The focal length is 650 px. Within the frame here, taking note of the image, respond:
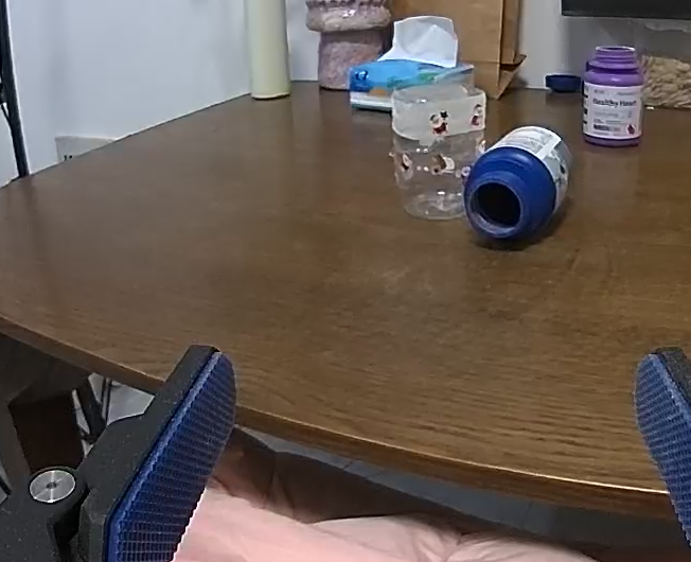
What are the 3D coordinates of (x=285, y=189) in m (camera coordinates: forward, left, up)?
(0.566, 0.053, 0.079)

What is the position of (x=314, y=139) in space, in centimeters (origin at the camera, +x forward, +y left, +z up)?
(71.4, 3.6, 15.6)

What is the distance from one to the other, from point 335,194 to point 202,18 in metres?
0.808

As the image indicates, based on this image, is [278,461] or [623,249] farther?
[278,461]

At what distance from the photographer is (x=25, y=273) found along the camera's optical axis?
1.440ft

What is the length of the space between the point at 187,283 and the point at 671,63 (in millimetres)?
677

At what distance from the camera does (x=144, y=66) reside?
1.294 metres

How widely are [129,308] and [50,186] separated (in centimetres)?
32.0

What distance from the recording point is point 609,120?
602 mm

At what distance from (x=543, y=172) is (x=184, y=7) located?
1016mm

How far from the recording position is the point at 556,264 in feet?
1.288

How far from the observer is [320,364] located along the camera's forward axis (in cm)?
32.1

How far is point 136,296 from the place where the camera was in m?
0.397

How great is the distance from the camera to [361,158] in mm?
634

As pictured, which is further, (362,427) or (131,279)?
(131,279)

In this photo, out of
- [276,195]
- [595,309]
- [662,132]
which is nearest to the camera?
[595,309]

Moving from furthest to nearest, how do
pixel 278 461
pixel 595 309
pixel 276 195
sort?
1. pixel 276 195
2. pixel 278 461
3. pixel 595 309

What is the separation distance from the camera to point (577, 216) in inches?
18.16

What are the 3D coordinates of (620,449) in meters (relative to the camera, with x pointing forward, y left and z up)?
(0.240, -0.107, -0.071)

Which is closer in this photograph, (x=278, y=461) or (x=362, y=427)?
(x=362, y=427)

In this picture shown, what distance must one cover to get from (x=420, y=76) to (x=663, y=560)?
0.625 meters

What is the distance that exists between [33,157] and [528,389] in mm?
1677

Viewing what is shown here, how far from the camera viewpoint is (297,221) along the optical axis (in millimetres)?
494
